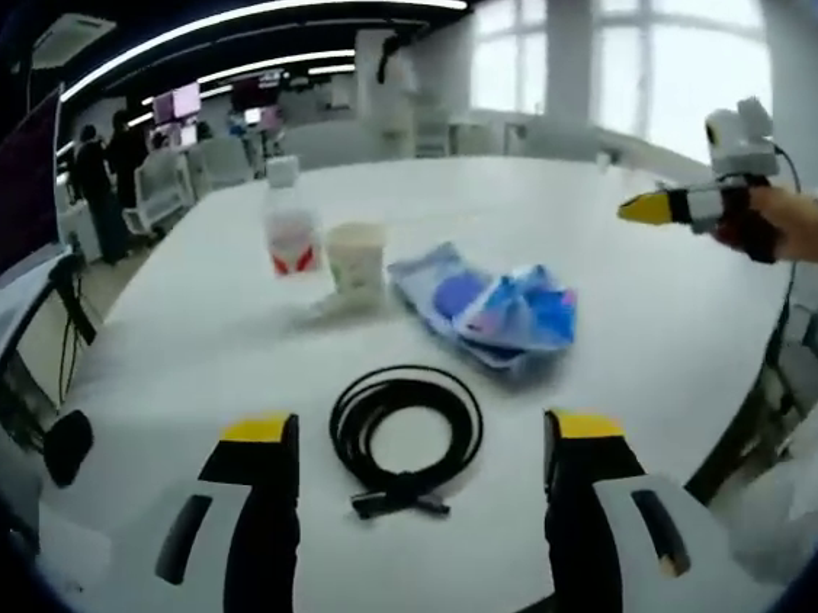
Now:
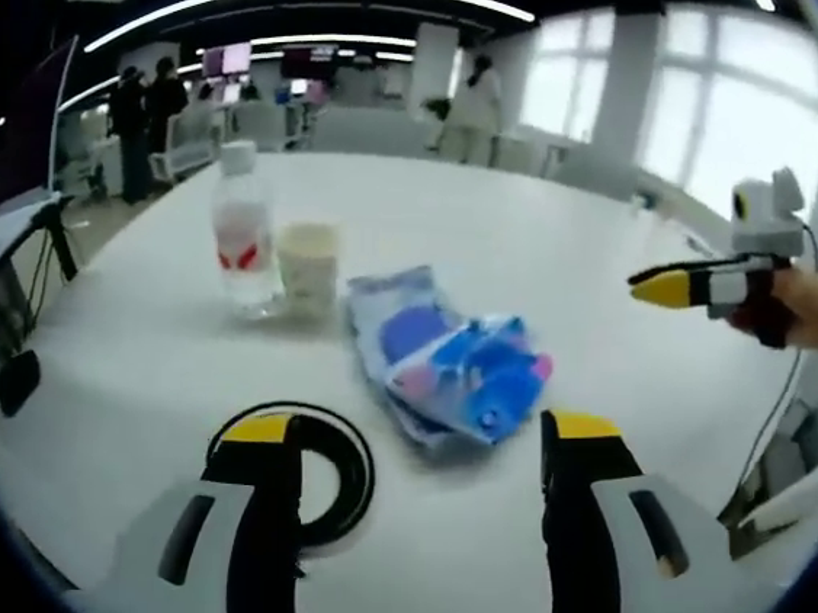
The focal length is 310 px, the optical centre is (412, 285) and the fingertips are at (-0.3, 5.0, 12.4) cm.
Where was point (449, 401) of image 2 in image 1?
[516, 330]
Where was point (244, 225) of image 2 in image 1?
[298, 230]
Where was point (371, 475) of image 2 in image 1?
[475, 406]
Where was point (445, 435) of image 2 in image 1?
[521, 357]
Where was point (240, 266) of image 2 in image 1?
[298, 269]
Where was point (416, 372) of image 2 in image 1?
[481, 317]
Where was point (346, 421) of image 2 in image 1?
[440, 371]
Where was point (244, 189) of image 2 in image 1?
[293, 197]
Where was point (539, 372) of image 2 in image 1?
[569, 302]
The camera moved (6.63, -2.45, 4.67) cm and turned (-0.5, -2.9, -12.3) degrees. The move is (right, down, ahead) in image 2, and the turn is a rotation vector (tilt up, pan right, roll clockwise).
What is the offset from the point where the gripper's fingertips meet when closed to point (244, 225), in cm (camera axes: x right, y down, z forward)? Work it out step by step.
Match in image 1: (298, 230)
Lens distortion: too large to triangulate
Estimated depth ≈ 23.6 cm
Right of the camera ≈ -14.5 cm
Down from the camera ≈ -5.2 cm
Offset = (right, down, depth) - fingertips = (-14.5, -5.2, 23.6) - (-0.3, 5.0, 12.4) = (-14.2, -10.2, 11.2) cm
Is that point where the fingertips would close? no
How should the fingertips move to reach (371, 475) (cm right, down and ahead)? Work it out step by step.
Match in image 1: (475, 406)
Lens distortion: too large to triangulate
Estimated depth ≈ 17.3 cm
Right of the camera ≈ -2.7 cm
Down from the camera ≈ 12.4 cm
Offset = (right, down, depth) - fingertips = (-2.7, 12.4, 17.3) - (-0.3, 5.0, 12.4) = (-2.4, 7.4, 4.9) cm
Is that point where the fingertips would close? no
